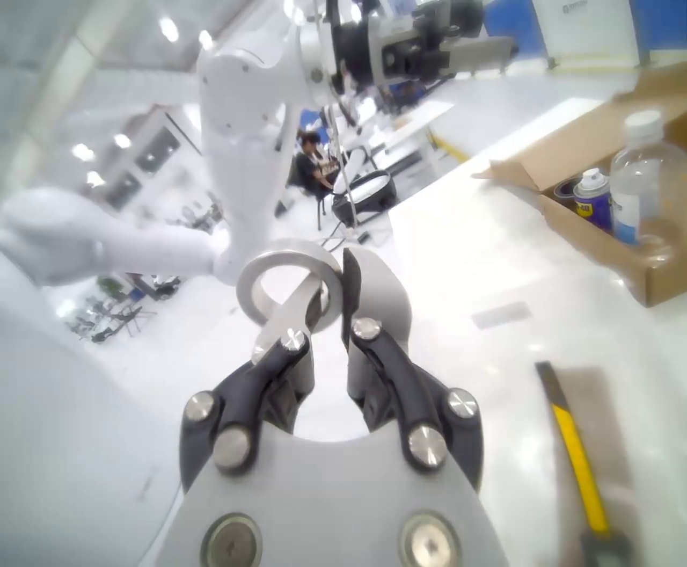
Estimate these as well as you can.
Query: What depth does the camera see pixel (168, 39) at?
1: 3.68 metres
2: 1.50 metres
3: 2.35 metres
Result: 1
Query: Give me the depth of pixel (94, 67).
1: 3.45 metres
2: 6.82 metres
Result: 1
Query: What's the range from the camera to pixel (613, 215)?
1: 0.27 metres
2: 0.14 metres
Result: 1
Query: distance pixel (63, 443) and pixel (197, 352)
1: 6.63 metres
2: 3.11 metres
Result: 2
